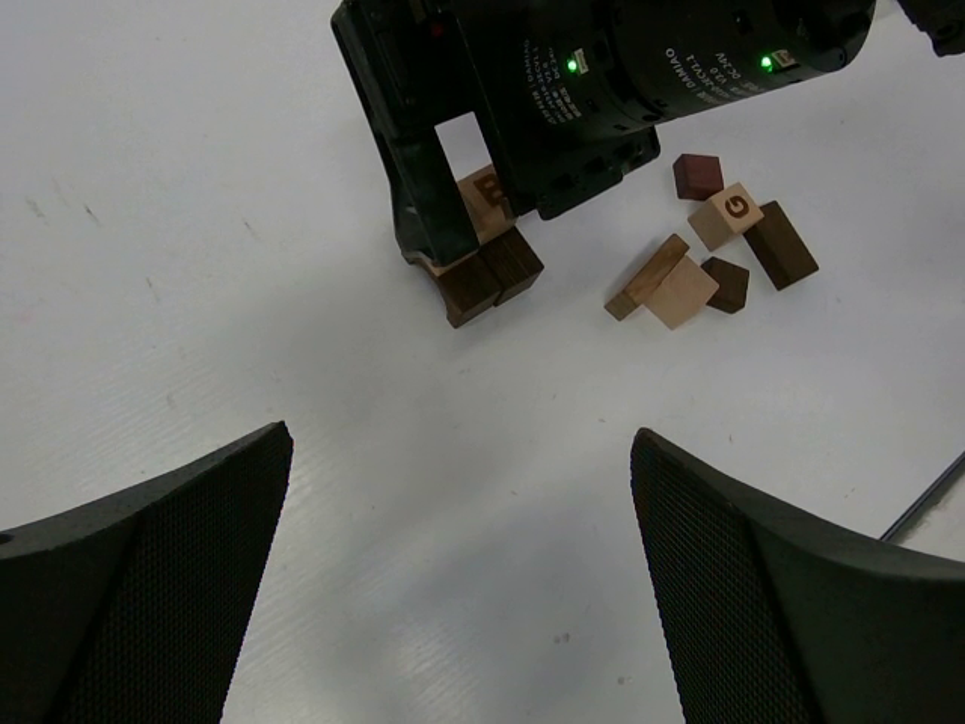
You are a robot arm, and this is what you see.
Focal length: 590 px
Input: Suppose the small dark block at (698, 174) moved straight down the image without any sideways drift. Would it end up in the left half of the frame?
Output: No.
Input: Sliding the camera sideways to get the dark brown block at (775, 242) out of the shot quickest, which way should it move, right or left?
Output: Left.
Input: From the camera's view, is it false that the dark brown block at (775, 242) is to the right of the gripper?
Output: No.
